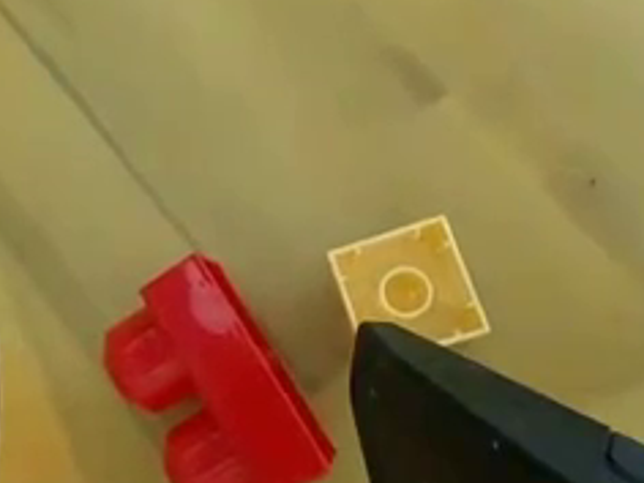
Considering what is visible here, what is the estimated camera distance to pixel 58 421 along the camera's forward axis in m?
0.251

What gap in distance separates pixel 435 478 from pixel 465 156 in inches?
7.47

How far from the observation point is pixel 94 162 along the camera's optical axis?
26.7 centimetres

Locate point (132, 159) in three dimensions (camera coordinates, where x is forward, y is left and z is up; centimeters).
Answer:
(26.8, 5.8, 2.5)

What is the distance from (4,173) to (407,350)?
199mm

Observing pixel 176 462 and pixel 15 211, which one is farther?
pixel 15 211

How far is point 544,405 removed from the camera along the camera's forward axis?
0.089 m

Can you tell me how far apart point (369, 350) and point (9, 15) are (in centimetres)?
21.7

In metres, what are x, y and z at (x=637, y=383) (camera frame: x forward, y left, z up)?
(0.263, -0.081, -0.038)

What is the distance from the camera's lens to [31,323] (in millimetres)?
257

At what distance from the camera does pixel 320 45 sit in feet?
0.912

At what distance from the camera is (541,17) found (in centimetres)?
28.2

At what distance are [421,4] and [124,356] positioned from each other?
13.9 centimetres

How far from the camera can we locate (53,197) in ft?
0.868

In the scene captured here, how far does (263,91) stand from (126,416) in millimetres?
106

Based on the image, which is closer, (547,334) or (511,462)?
(511,462)

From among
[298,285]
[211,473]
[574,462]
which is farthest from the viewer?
[298,285]

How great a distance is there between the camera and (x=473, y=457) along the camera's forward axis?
0.085 m

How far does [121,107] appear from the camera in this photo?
0.271 meters

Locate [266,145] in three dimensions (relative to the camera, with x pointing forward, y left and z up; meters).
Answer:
(0.271, 0.018, 0.029)

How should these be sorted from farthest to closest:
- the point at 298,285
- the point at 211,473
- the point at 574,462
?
the point at 298,285
the point at 211,473
the point at 574,462

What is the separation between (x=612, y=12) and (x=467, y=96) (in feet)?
0.158

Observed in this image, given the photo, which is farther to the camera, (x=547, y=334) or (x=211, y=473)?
(x=547, y=334)
